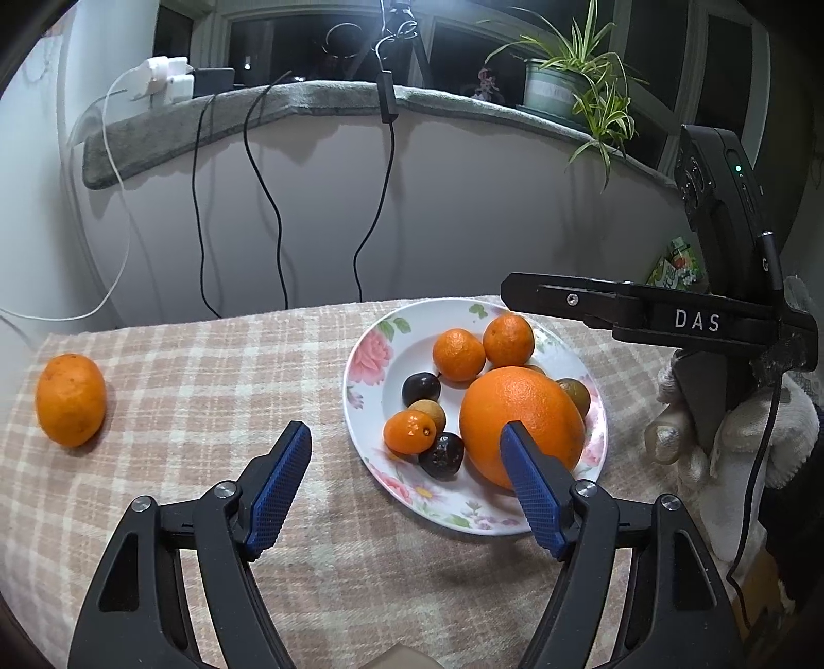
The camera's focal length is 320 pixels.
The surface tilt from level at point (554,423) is 16 degrees.
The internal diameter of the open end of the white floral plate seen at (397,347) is 0.168m.
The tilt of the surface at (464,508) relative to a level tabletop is 33 degrees.
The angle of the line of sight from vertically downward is 47 degrees.
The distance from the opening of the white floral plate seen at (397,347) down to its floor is 0.029m.
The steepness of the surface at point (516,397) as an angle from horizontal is 21 degrees.
